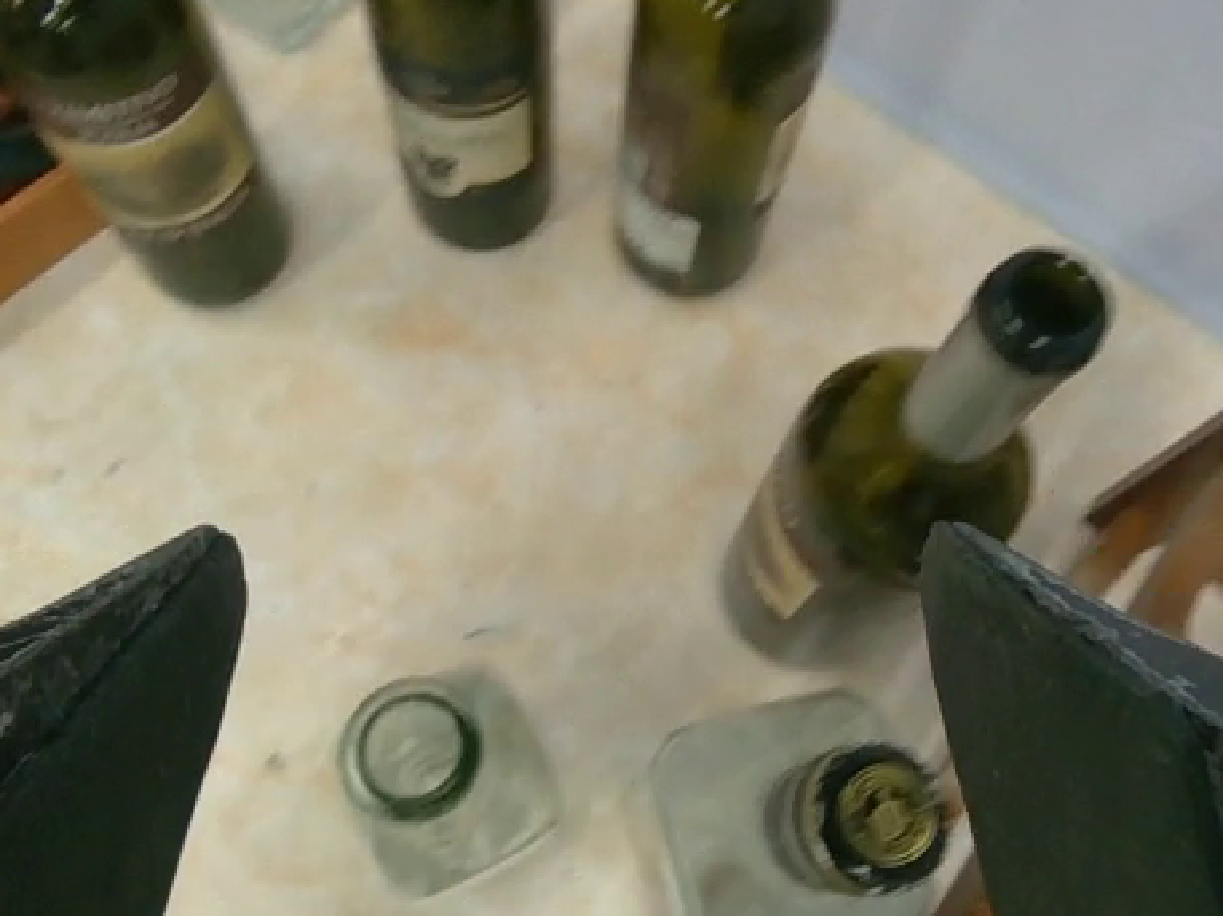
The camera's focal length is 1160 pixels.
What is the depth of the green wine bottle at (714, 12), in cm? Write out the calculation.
Actual span ≈ 6.9 cm
Edge pixels: (637, 3), (831, 26)
Span in pixels = sqrt((831 - 637)^2 + (26 - 3)^2) = 195 px
Depth = focal length * actual span / span in pixels = 1160 * 6.9 / 195 = 41.0 cm
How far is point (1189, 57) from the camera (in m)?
0.501
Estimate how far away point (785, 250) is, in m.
0.587
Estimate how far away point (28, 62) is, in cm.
38.9
